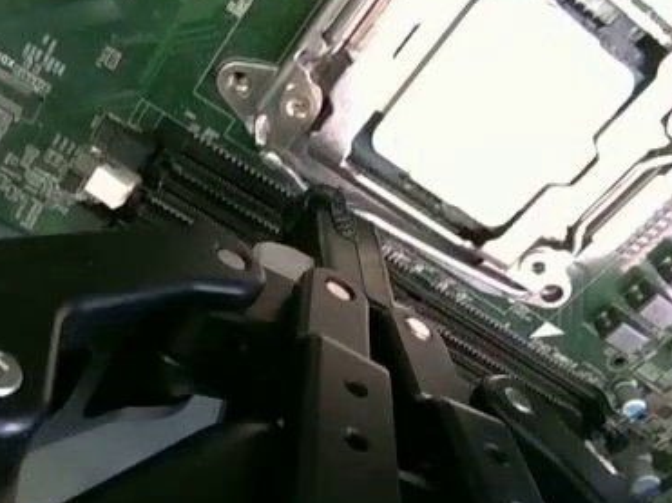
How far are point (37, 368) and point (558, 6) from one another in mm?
119

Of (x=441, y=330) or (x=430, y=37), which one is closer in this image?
(x=430, y=37)

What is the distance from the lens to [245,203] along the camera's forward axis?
6.69 inches

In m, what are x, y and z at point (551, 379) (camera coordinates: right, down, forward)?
(0.059, 0.035, 0.201)

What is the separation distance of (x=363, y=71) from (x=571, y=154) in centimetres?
5.0

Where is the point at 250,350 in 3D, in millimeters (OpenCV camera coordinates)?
(-13, 16, 112)

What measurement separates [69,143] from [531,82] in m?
0.102

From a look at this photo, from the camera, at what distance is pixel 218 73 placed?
15.5 cm

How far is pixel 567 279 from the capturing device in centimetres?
18.6

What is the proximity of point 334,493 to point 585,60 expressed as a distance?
0.110 m

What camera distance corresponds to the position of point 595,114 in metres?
0.156

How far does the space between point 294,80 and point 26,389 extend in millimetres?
98

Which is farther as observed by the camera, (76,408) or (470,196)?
(470,196)

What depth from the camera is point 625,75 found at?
15.2cm

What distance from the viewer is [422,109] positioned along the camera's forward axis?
0.153 m

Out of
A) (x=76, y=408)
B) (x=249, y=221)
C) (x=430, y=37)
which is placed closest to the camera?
(x=76, y=408)

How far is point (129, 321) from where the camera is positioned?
9.8cm

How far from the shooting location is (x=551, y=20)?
0.145 meters

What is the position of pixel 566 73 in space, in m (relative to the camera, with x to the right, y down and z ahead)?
(0.046, -0.036, 0.151)

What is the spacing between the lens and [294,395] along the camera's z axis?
9.1 centimetres

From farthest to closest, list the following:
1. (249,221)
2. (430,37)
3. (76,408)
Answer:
(249,221)
(430,37)
(76,408)

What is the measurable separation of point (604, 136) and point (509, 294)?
0.046 metres

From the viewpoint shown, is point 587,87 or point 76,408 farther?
point 587,87
